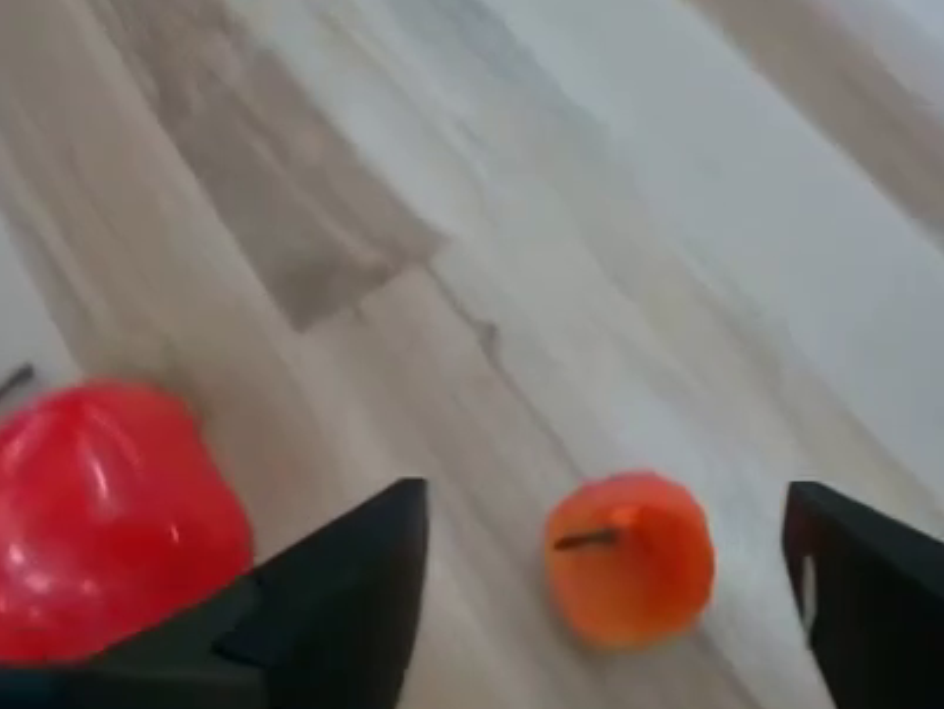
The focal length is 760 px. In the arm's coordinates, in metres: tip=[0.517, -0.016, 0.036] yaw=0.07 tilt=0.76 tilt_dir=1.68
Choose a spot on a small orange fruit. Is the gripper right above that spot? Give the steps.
Small orange fruit: pixel (632, 559)
Where the gripper would land: (602, 544)
Gap right in the image ≈ 0.005 m
Gap up in the image ≈ -0.002 m
Image right, in the arm's axes = (cos(yaw), sin(yaw)) = (cos(0.07), sin(0.07)) = (0.998, 0.070)
Image up, in the arm's axes = (-sin(yaw), cos(yaw)) = (-0.070, 0.998)
Move = gap right · image right + gap up · image up = 0.005 · (0.998, 0.070) + (-0.002) · (-0.070, 0.998) = (0.005, -0.002) m
Goal = tip + move = (0.517, -0.016) + (0.005, -0.002) = (0.522, -0.018) m
Distance to move = √(0.005² + (-0.002)²) = 0.005 m
Lined up (within 0.02 m)? 0.005 < 0.02, so yes
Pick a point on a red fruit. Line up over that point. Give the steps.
Red fruit: pixel (81, 520)
Where the gripper would land: (602, 544)
Gap right in the image ≈ -0.092 m
Gap up in the image ≈ 0.003 m
Image right, in the arm's axes = (cos(yaw), sin(yaw)) = (cos(0.07), sin(0.07)) = (0.998, 0.070)
Image up, in the arm's axes = (-sin(yaw), cos(yaw)) = (-0.070, 0.998)
Move = gap right · image right + gap up · image up = -0.092 · (0.998, 0.070) + 0.003 · (-0.070, 0.998) = (-0.092, -0.003) m
Goal = tip + move = (0.517, -0.016) + (-0.092, -0.003) = (0.425, -0.019) m
Distance to move = √((-0.092)² + (-0.003)²) = 0.092 m
Lined up to begin with (within 0.02 m)? 0.092 ≥ 0.02, so no
